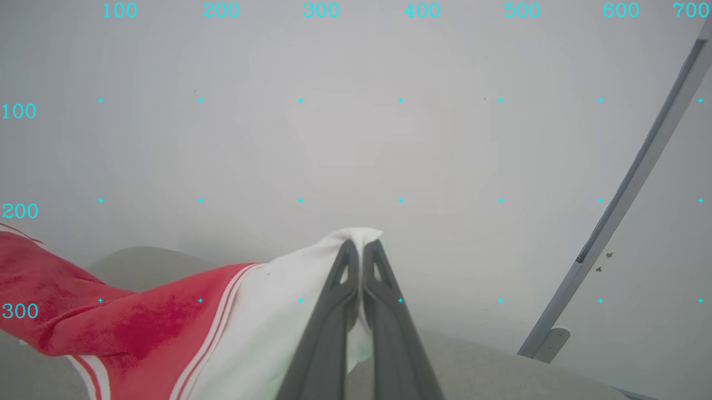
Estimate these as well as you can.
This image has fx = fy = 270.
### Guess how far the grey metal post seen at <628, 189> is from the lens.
Around 43.0 centimeters.

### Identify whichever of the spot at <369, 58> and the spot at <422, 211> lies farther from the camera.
The spot at <422, 211>.

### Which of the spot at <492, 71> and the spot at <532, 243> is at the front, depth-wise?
The spot at <492, 71>.

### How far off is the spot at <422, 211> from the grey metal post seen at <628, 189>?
Around 33.2 centimeters.

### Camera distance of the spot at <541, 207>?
Around 47.5 centimeters.

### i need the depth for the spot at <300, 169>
Around 57.7 centimeters.

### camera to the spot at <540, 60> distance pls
Around 37.7 centimeters.

